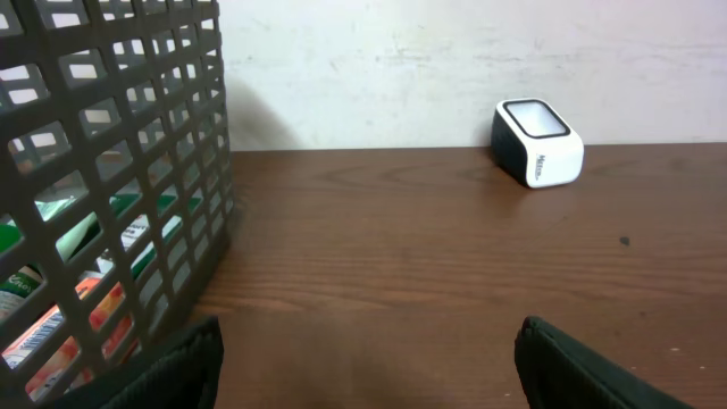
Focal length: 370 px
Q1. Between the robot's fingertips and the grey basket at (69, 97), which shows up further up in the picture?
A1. the grey basket at (69, 97)

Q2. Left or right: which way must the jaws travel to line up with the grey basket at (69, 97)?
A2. left

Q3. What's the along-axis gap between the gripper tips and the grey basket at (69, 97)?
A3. 9 centimeters

